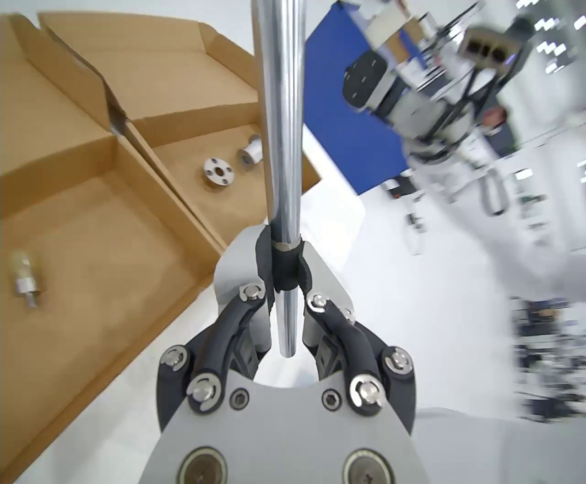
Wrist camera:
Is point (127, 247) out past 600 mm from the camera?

No

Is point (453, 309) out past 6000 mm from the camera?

No

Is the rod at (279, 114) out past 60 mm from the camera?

Yes

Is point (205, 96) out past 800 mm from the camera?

No

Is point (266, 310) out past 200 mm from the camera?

No

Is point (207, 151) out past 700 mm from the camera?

No

